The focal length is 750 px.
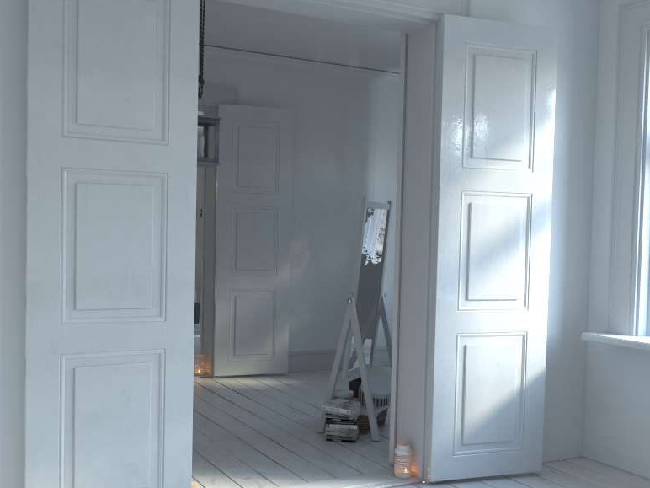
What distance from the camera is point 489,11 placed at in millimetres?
3944

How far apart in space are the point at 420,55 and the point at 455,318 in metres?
1.36

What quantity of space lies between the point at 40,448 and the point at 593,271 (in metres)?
3.10

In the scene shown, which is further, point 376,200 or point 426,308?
point 376,200

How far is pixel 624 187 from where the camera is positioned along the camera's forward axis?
4.09 m

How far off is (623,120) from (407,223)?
51.5 inches

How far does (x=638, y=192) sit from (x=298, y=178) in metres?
3.40

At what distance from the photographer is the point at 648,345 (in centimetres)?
374

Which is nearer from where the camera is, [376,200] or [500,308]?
[500,308]

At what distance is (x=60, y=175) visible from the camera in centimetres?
283

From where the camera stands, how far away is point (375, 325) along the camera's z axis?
5.05 m

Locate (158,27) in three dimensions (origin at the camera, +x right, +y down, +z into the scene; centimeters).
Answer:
(-67, -87, 301)

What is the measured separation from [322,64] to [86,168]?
13.9 feet

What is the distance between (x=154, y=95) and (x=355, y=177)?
13.9 feet

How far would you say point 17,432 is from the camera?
283 centimetres

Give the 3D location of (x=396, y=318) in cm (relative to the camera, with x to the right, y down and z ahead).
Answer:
(38, 40, 404)

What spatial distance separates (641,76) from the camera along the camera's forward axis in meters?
4.02

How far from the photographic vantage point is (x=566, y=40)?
422cm

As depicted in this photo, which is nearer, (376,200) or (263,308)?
(263,308)

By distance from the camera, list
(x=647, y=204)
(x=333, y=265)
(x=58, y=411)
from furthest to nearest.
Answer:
(x=333, y=265) > (x=647, y=204) > (x=58, y=411)

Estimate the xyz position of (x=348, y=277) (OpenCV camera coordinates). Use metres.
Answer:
(0.22, 0.32, 7.09)

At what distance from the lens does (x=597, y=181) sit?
170 inches

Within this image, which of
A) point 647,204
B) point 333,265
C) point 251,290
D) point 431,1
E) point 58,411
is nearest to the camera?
point 58,411
